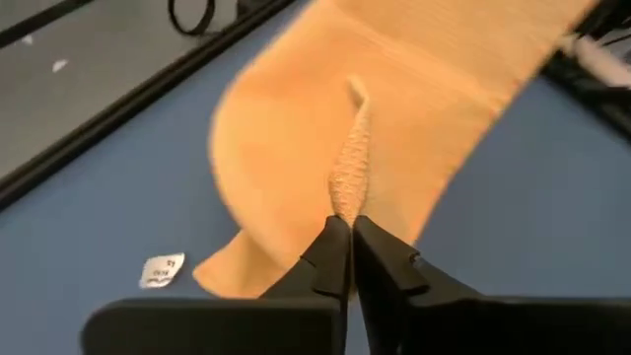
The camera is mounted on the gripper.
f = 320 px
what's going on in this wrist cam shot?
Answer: A black gripper is pinching a fold of a light orange cloth above a blue surface, with a small white piece lying nearby.
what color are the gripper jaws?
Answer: The gripper jaws are black.
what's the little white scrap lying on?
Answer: the blue surface
How much jaw opening does the small white tag at [162, 270] require? Answer in centimetres. Format: JSON
Answer: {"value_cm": 4.2}
